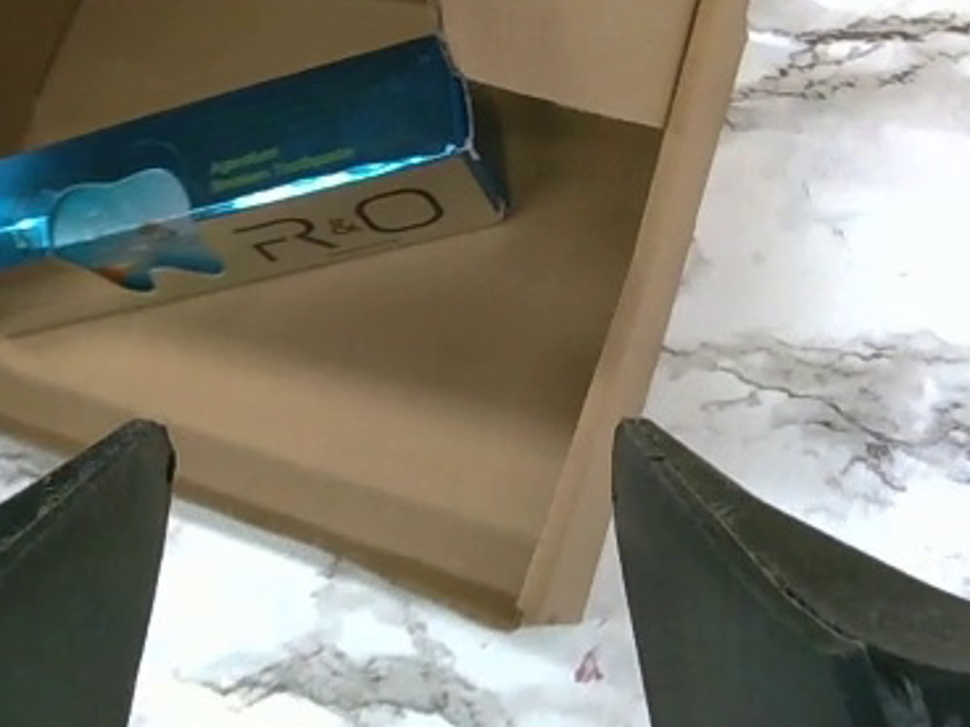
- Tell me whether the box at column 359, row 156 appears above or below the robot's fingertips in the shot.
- above
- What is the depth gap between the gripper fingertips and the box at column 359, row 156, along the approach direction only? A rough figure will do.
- 136 mm
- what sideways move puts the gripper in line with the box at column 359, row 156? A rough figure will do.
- left by 12 mm
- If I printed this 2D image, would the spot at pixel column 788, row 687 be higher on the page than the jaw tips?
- no
